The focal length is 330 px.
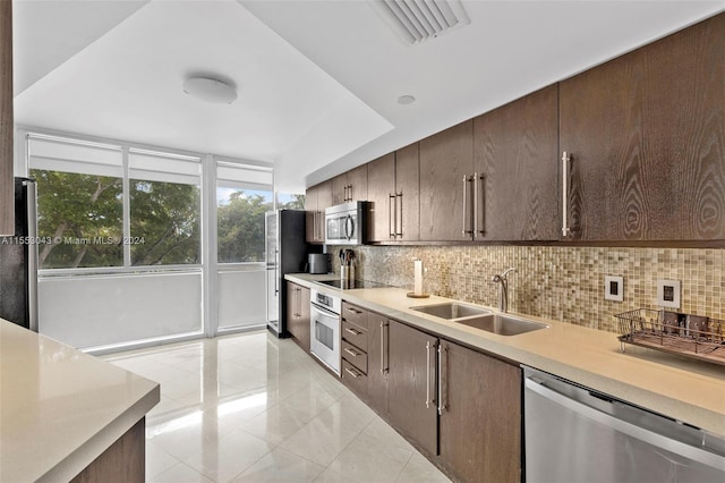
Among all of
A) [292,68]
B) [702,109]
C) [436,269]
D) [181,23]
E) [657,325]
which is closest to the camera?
[702,109]

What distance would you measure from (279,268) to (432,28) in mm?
3787

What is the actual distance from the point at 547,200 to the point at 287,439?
224cm

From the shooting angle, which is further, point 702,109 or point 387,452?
point 387,452

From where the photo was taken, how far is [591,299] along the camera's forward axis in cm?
181

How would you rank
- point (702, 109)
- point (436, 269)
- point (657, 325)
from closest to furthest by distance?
1. point (702, 109)
2. point (657, 325)
3. point (436, 269)

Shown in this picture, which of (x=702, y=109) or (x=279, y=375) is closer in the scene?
(x=702, y=109)

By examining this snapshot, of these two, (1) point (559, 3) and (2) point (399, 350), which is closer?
(1) point (559, 3)

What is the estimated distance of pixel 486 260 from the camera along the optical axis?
7.97 feet

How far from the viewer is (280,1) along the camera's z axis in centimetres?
140

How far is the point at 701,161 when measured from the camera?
119 cm

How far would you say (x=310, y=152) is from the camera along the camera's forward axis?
3.93 metres

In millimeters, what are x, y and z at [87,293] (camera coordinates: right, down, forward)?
(-3246, 609, 3910)

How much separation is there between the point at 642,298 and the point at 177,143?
15.9 feet

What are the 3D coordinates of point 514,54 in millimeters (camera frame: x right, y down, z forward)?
(714, -873, 1550)

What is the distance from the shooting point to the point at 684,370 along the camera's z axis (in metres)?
1.21

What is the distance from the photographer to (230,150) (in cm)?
457

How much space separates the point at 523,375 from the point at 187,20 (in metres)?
2.57

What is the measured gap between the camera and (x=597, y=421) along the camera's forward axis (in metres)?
1.22

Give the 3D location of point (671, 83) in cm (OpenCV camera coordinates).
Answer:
(118, -60, 126)

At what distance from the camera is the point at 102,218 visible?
4000 mm

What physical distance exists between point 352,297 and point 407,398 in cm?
94

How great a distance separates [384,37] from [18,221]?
3.30 metres
